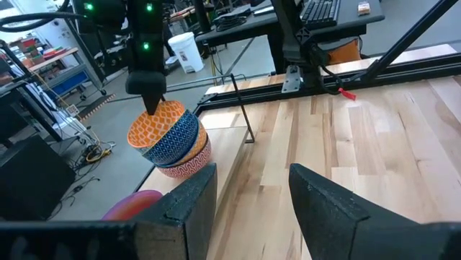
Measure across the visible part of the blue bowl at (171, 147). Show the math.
Real size ≈ 10.4 cm
Edges: (153, 162), (197, 121)
Apparent size = √((197 − 153)² + (162 − 121)²) = 60 px
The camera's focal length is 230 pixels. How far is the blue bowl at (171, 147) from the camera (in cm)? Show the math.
Distance = focal length × real size / apparent size = 230 × 10.4 / 60 = 39.9 cm
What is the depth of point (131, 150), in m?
2.430
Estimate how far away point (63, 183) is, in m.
2.185
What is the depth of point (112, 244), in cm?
3.6
